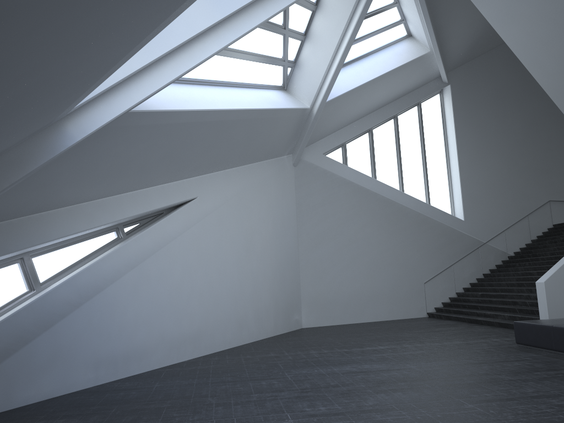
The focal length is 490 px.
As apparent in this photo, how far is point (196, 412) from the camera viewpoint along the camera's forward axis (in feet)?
19.8

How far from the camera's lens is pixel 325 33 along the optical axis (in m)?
13.8

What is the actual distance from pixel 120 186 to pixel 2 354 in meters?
3.71

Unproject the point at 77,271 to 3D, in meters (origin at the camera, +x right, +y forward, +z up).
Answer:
(-3.48, 8.34, -1.02)

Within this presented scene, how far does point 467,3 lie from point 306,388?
15375mm

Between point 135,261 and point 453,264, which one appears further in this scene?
point 453,264

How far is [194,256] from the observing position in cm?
1107

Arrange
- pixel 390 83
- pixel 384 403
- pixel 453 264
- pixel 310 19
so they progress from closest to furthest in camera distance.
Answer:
pixel 384 403 < pixel 310 19 < pixel 390 83 < pixel 453 264

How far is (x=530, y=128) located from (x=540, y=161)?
5.20ft

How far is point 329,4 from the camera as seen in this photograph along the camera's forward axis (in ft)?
43.8

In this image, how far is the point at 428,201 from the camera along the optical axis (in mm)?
20048

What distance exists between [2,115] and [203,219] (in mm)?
8048

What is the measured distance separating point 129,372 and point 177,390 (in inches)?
71.9

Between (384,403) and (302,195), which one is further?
(302,195)

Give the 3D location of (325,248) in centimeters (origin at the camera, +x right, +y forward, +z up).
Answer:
(152, 1723, -131)

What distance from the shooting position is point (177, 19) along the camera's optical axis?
7.70 meters

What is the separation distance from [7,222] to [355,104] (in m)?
12.9

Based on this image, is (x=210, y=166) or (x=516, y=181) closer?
(x=210, y=166)

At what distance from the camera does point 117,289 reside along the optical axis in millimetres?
8755

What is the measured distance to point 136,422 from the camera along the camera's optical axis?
18.8 ft

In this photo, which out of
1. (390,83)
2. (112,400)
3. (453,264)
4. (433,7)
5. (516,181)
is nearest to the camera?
(112,400)

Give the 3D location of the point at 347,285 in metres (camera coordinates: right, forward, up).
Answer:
(2.34, 17.37, -2.61)

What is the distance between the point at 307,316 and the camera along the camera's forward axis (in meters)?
16.6
